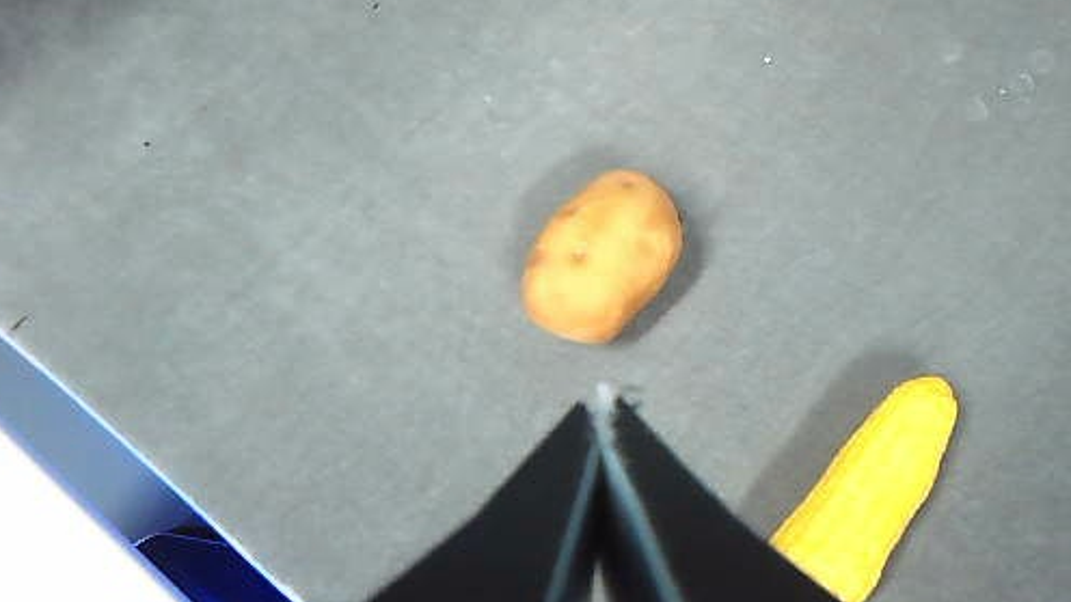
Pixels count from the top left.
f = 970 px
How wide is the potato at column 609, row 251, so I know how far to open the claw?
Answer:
6.0 cm, roughly.
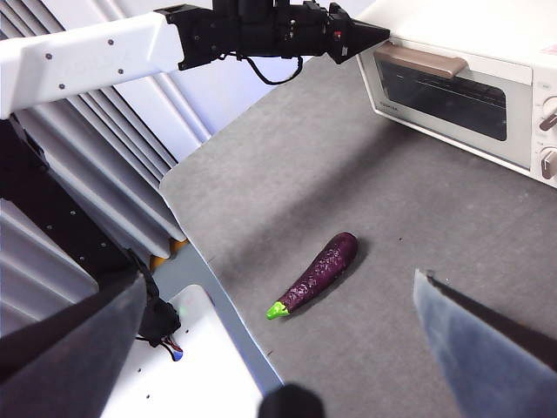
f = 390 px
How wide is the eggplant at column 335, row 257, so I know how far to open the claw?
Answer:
3.7 cm, roughly.
